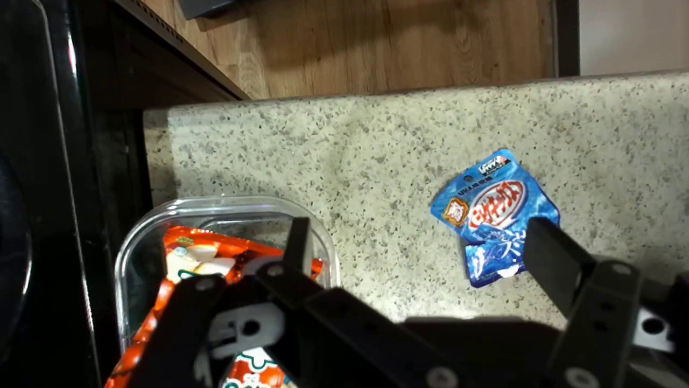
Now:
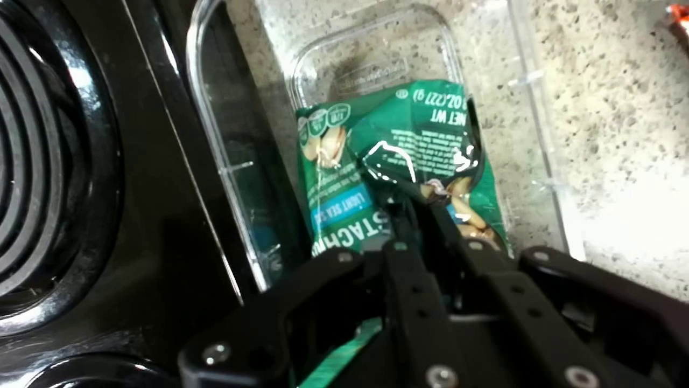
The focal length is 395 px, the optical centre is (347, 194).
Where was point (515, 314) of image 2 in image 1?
on the gripper
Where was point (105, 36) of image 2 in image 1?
[50, 206]
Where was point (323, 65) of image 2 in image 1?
hidden
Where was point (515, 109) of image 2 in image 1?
hidden
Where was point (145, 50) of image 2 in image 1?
[82, 228]
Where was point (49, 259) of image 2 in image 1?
out of view
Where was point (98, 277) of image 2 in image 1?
out of view
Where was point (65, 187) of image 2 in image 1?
out of view
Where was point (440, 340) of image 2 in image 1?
on the gripper
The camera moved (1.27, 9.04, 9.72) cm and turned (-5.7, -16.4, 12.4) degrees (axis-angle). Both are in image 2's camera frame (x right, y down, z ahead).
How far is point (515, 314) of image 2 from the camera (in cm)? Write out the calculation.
Same point in image 1: it moves with the camera, so can't triangulate
Depth ≈ 9.0 cm
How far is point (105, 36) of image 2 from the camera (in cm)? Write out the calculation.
Same point in image 1: (50, 206)
Lens distortion: small
With the camera's turn undone = (50, 206) rotated by (5.7, 16.4, -12.4) degrees = (203, 211)
Shift in y = 211 - 36 = 175 px
Pixels from centre = 211 - 194 = 17 px
Depth = (focal length · move down - pixels from centre · move ahead) / shift = (395 · 9.04 - 17 · 9.72) / 175 = (3570.8 - 165.24) / 175 = 3405.56 / 175 = 19.5 cm
